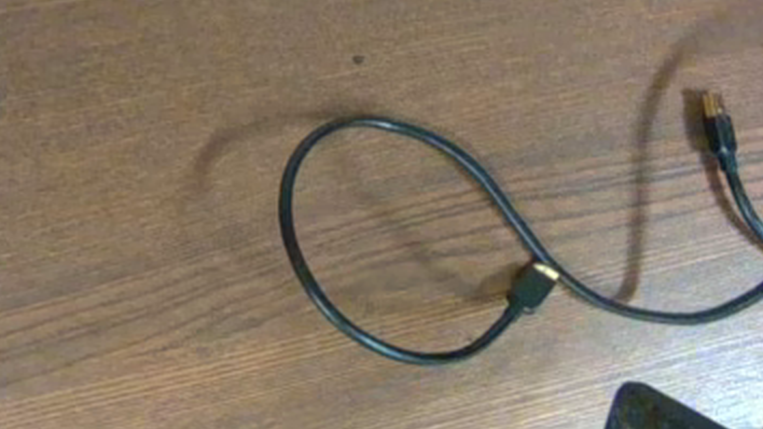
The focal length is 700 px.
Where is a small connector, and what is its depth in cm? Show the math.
Location: (720, 134)
Edge pixels: (709, 91), (728, 166)
Size in pixels = sqrt((728 - 709)^2 + (166 - 91)^2) = 77 px
True size ≈ 4.0 cm
Depth = focal length * true size / size in pixels = 700 * 4.0 / 77 = 36.4 cm
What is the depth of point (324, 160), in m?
0.338
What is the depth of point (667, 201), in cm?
35.2
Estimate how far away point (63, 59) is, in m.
0.333
